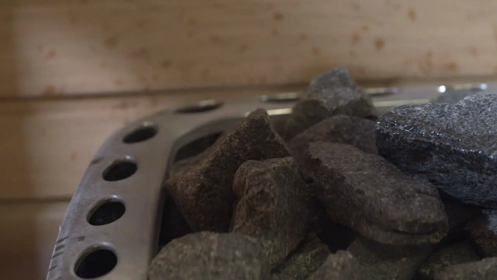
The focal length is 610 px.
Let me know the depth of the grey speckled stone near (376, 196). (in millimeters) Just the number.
378
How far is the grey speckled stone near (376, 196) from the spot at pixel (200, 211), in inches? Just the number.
5.0
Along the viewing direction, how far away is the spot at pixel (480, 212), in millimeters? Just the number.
415
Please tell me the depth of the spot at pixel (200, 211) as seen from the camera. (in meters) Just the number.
0.432
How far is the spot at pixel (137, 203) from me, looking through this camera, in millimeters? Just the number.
448
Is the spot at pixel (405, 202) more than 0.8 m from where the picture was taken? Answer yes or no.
No.
